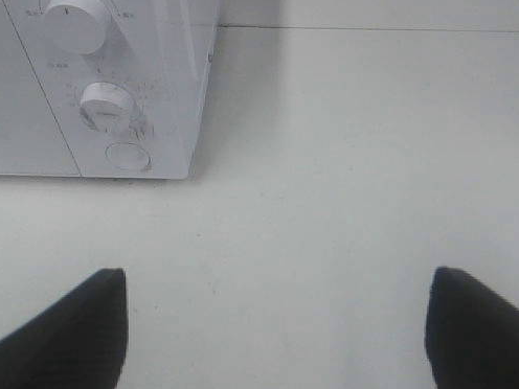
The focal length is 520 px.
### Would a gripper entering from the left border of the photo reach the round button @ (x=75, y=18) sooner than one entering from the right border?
yes

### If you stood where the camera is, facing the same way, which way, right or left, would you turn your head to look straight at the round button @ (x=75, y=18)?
left

